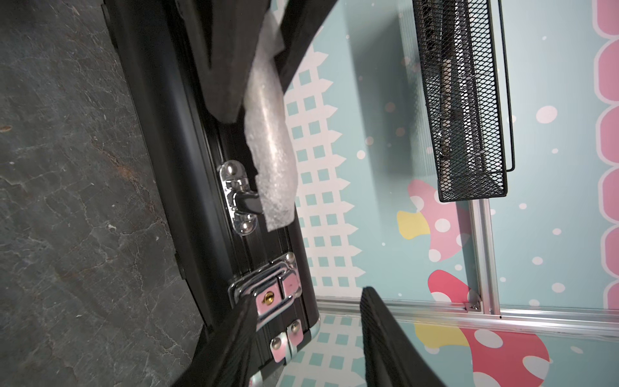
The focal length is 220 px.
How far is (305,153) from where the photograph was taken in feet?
1.955

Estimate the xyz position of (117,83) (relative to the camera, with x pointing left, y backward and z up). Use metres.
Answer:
(0.208, -0.240, 0.108)

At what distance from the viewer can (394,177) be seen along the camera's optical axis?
0.532 meters

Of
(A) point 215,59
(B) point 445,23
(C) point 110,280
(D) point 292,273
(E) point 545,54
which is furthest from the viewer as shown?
(E) point 545,54

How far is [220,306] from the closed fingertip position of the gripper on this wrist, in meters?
0.041

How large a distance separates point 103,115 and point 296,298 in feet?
0.854

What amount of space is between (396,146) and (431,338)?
421 millimetres

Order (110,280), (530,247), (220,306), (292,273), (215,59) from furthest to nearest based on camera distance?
(530,247), (110,280), (292,273), (220,306), (215,59)

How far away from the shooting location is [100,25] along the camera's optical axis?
0.759 ft

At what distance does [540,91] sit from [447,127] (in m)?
0.253

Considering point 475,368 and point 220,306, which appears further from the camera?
point 475,368

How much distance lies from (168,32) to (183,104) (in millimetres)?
29

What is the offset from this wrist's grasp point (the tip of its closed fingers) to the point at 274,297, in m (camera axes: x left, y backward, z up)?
(0.017, -0.019, -0.003)

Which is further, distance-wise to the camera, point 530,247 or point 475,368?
point 530,247

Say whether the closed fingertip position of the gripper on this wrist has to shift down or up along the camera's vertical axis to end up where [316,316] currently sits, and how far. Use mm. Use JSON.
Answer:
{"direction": "down", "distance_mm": 26}

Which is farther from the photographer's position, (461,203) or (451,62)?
(461,203)

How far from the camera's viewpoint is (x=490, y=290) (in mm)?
479

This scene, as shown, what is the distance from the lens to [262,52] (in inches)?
2.76

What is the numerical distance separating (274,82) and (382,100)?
500mm

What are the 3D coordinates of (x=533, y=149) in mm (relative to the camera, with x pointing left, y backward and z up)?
(-455, -430, 72)

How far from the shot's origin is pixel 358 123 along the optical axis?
1.759 feet

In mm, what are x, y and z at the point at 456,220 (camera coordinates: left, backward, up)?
(-354, -503, -71)

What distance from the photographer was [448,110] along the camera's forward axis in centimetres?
33.3

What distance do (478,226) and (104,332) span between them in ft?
2.012

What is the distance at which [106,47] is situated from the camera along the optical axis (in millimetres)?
233

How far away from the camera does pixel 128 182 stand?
0.237 metres

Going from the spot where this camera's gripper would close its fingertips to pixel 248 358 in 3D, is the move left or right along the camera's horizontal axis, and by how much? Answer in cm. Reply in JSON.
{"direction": "left", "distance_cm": 2.2}
